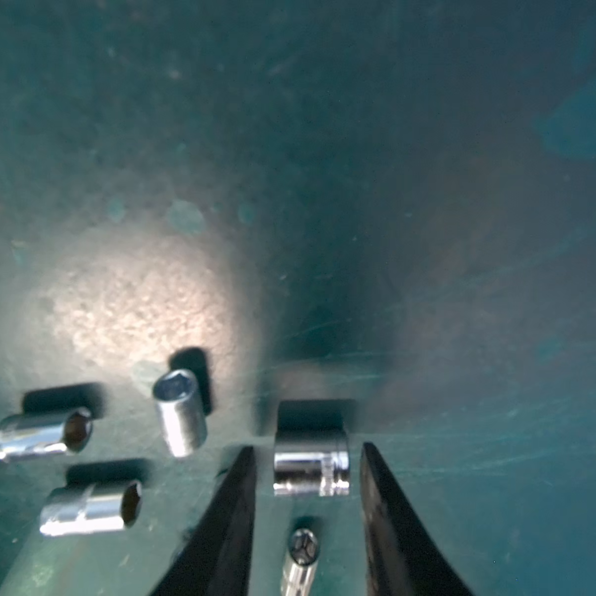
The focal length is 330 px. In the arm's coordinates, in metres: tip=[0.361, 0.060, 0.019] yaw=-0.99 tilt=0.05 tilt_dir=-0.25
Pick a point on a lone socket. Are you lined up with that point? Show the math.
Lone socket: at (312, 467)
Going straight down, the gripper lands at: (316, 481)
Offset right in the image: about -0.001 m
Offset up in the image: about 0.007 m
Image right, in the arm's axes = (cos(yaw), sin(yaw)) = (cos(-0.99), sin(-0.99)) = (0.549, -0.836)
Image up, in the arm's axes = (-sin(yaw), cos(yaw)) = (0.836, 0.549)
Move = offset right * image right + offset up * image up = -0.001 * (0.549, -0.836) + 0.007 * (0.836, 0.549) = (0.005, 0.005) m
Goal = tip + move = (0.361, 0.060) + (0.005, 0.005) = (0.366, 0.065) m
Distance to move = sqrt(0.005^2 + 0.005^2) = 0.007 m
Lined up (within 0.02 m)? 0.007 < 0.02, so yes
